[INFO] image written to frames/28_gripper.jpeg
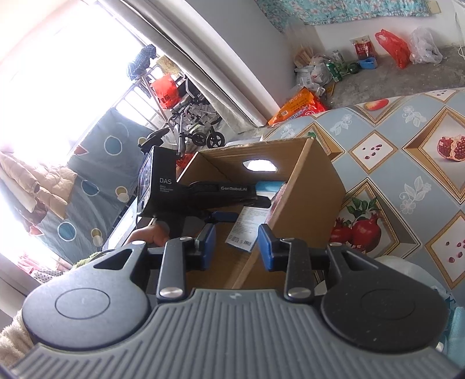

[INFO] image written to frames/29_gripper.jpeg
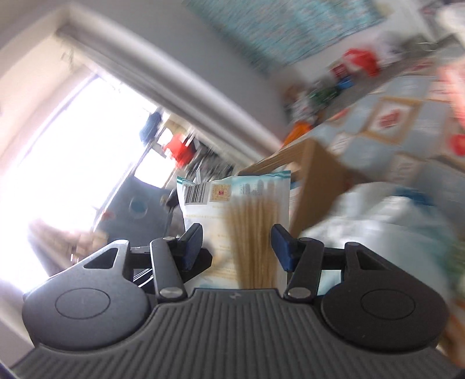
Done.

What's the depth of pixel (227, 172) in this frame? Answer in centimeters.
229.9 cm
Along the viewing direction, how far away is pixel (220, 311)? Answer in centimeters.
5.0 cm
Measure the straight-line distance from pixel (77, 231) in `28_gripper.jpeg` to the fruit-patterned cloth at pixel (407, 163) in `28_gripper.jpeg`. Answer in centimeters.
264.0 cm
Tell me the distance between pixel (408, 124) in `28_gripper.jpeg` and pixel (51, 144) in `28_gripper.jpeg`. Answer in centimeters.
296.5 cm
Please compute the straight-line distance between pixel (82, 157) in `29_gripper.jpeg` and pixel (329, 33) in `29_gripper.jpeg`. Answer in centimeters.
311.3 cm
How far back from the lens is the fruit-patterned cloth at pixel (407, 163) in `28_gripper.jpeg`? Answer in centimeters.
26.5 cm
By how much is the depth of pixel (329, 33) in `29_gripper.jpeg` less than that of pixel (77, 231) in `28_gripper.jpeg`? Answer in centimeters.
49.2 cm
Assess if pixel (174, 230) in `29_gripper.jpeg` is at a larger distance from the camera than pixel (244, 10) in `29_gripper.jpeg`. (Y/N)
Y
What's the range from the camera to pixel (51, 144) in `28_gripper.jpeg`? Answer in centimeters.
187.3 cm
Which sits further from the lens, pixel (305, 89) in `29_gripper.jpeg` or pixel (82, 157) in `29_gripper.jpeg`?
Pixel (82, 157) in `29_gripper.jpeg`
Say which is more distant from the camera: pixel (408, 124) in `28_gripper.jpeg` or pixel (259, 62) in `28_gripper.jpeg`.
Pixel (259, 62) in `28_gripper.jpeg`
